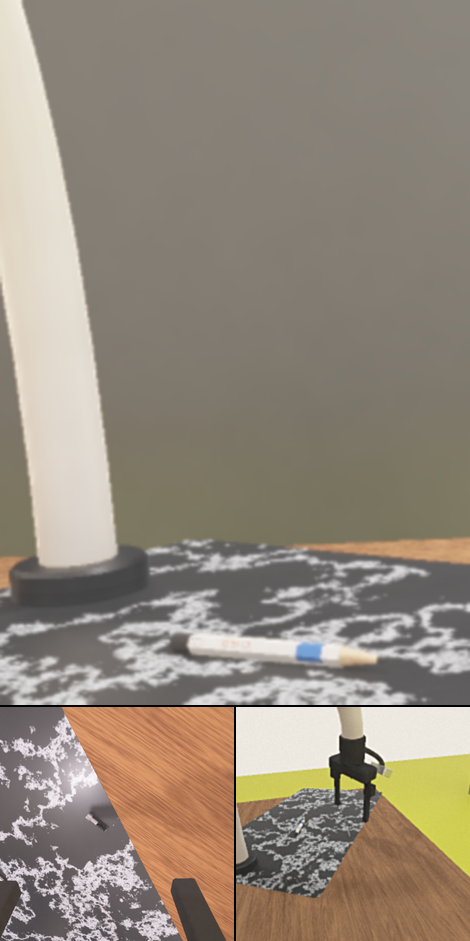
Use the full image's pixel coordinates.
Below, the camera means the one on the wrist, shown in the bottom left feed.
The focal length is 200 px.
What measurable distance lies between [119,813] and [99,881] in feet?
0.290

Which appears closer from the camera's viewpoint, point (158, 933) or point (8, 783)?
point (8, 783)

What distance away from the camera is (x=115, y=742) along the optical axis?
0.536ft

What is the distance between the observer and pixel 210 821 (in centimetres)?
17.8

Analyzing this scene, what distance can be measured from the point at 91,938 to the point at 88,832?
0.167m

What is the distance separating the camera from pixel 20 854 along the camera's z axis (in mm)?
232

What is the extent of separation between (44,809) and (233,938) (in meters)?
0.255

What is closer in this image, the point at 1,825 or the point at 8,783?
the point at 8,783

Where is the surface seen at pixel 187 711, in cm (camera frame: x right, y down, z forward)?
(5.1, -8.3, 14.7)

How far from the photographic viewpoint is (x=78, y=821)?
0.655ft

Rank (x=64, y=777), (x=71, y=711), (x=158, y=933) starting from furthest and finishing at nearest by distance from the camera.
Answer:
(x=158, y=933)
(x=64, y=777)
(x=71, y=711)

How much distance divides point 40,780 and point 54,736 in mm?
44

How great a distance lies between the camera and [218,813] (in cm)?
17.5

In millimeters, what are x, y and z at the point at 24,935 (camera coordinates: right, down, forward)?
(-145, 174, 299)

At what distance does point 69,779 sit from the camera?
18.2cm

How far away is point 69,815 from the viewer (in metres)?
0.198

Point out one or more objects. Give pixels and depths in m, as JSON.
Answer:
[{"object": "bolt", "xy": [95, 822], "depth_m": 0.190}]

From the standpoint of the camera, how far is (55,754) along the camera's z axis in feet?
0.574
